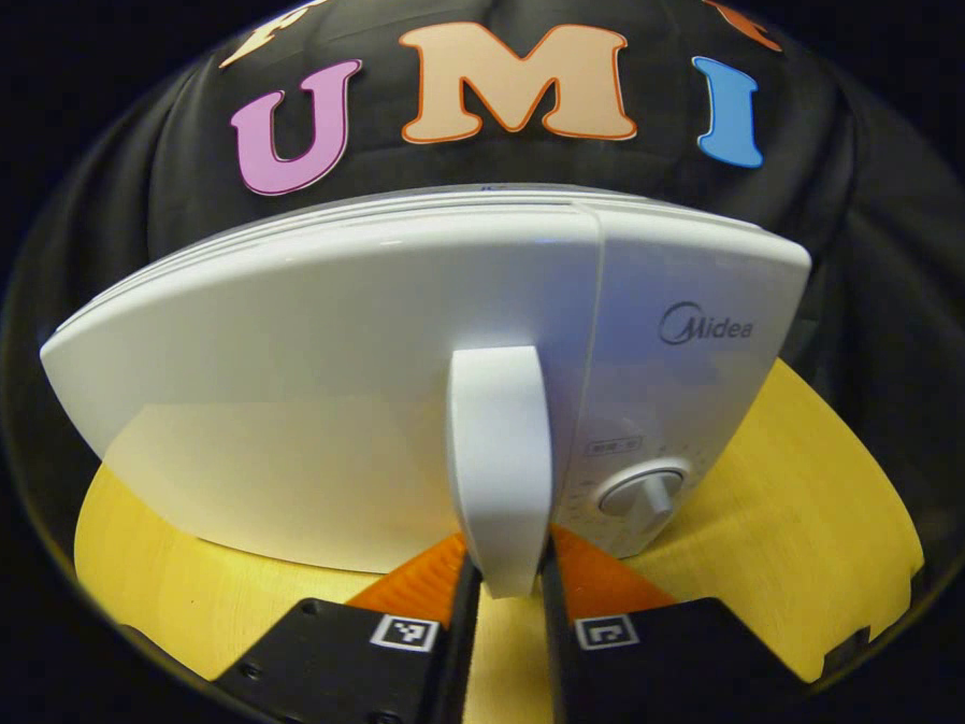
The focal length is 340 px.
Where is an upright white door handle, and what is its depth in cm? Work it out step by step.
Position in the image: (497, 452)
Endpoints: (450, 475), (553, 468)
Size in the image = sqrt((553 - 450)**2 + (475 - 468)**2) = 103 px
Actual size ~ 2.1 cm
Depth = focal length * actual size / size in the image = 340 * 2.1 / 103 = 6.9 cm
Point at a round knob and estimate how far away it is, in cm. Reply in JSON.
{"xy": [644, 492], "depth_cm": 11.5}
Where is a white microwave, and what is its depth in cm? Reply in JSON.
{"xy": [337, 387], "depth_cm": 8.2}
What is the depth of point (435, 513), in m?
0.128
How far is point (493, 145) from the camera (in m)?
0.394
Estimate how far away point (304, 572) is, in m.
0.193
